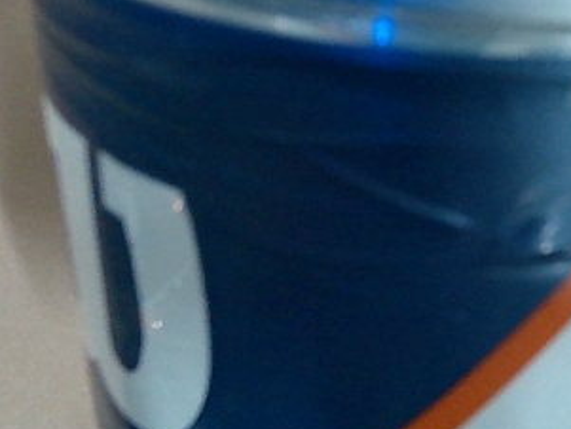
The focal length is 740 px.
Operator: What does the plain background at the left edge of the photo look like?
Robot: A blurry, pale beige surface
Operator: In this picture, how far from the camera is pixel <236, 384>?
Robot: 10.5 centimeters
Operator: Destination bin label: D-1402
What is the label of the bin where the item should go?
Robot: D-1402
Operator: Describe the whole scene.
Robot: A shiny dark blue cylinder, which looks like a drink can, fills most of the view. It has part of a large white letter on the left, an orange stripe beside a pale area at the lower right, and a silvery rim at the top. The picture is blurry, and a plain beige surface shows at the left edge.
Operator: What's the distance from my viewpoint to the can @ <399, 327>?
Robot: 10.3 centimeters
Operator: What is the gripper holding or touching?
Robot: No gripper is visible, so it can't be told
